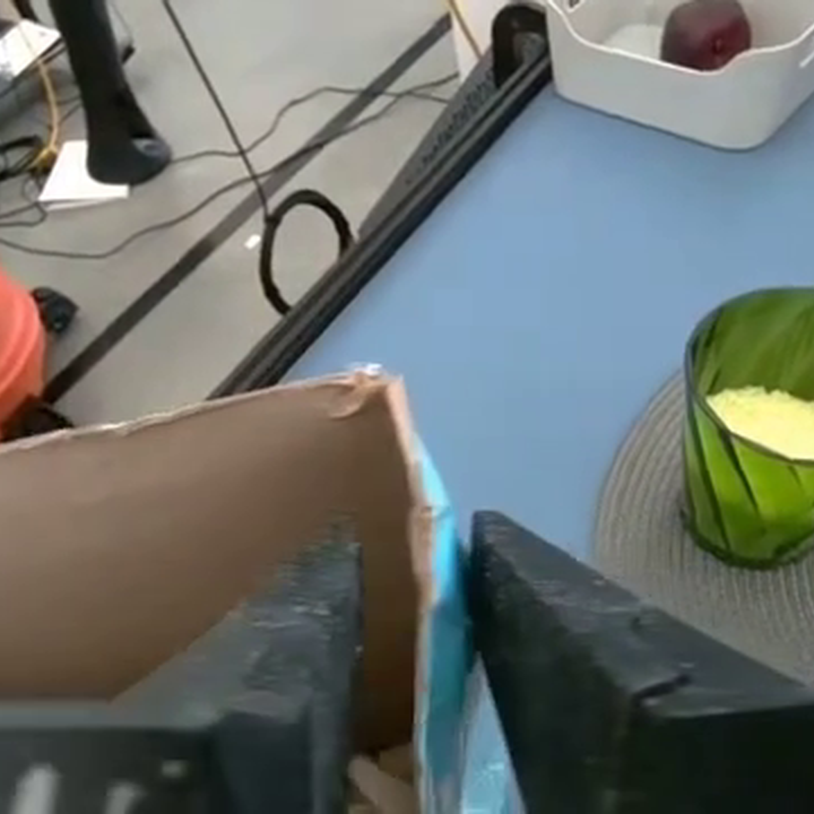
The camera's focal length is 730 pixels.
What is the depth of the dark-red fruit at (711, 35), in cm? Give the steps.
Real size ≈ 6.1 cm
Edge pixels: (663, 35), (749, 35)
Apparent size = 749 - 663 = 86 px
Distance from the camera = focal length * real size / apparent size = 730 * 6.1 / 86 = 51.8 cm
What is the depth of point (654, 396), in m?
0.419
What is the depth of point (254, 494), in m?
0.151
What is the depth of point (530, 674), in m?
0.085
